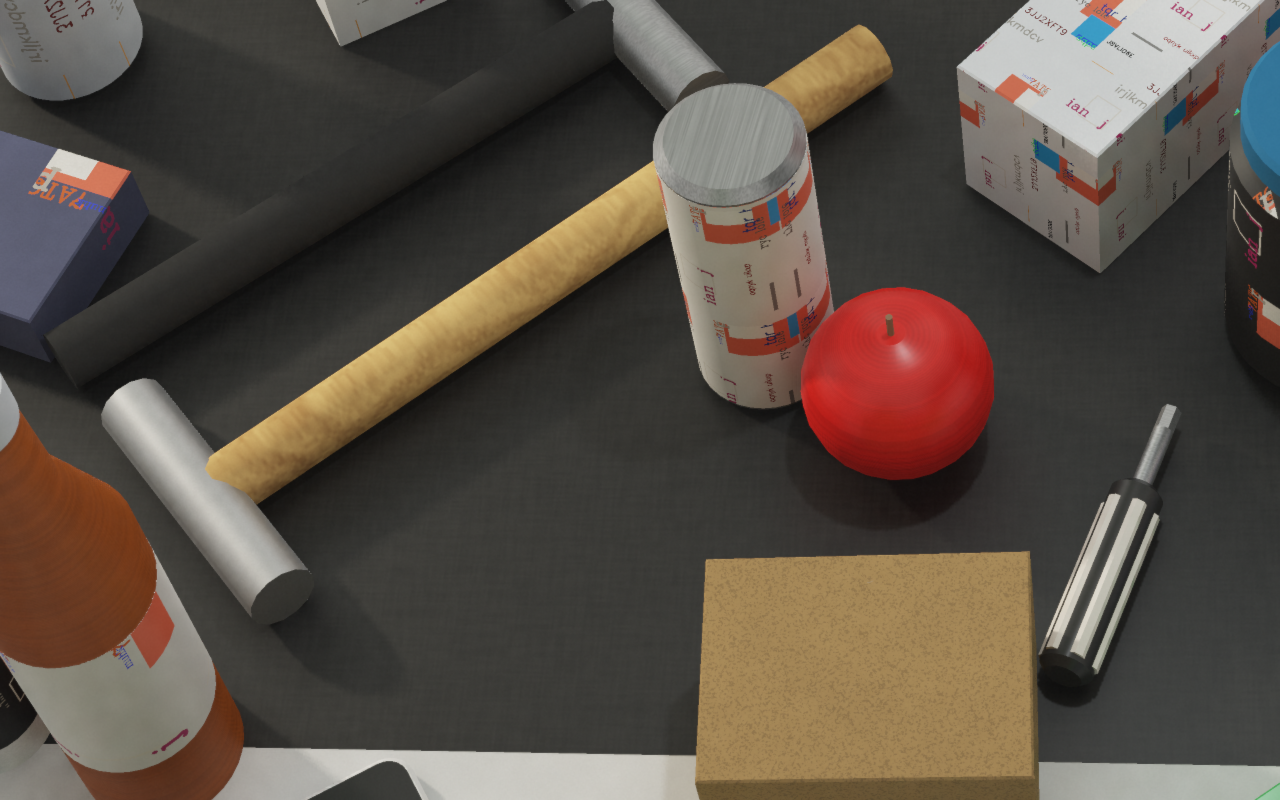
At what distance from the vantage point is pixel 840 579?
1016mm

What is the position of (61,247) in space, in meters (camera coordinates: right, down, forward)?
(-0.226, -0.060, 1.190)

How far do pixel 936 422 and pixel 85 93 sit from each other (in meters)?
0.408

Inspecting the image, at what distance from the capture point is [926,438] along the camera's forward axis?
106.9 centimetres

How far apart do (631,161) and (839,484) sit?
0.576 ft

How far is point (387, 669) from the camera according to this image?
43.24 inches

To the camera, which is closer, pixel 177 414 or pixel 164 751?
pixel 164 751

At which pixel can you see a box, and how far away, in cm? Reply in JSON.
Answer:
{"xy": [869, 678], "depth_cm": 99.4}

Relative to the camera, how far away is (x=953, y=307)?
1.087m

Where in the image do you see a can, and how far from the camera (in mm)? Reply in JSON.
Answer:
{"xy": [745, 238], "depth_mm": 1044}

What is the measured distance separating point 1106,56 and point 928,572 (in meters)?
0.222

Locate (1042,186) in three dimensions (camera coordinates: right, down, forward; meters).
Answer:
(0.150, -0.079, 1.136)

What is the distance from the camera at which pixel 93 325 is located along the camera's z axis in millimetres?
1171

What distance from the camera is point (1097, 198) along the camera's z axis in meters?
1.110

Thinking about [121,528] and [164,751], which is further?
[164,751]

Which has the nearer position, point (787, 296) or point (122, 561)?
point (122, 561)

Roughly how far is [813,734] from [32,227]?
1.324 ft

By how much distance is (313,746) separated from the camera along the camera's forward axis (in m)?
1.085

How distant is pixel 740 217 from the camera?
103.4 centimetres
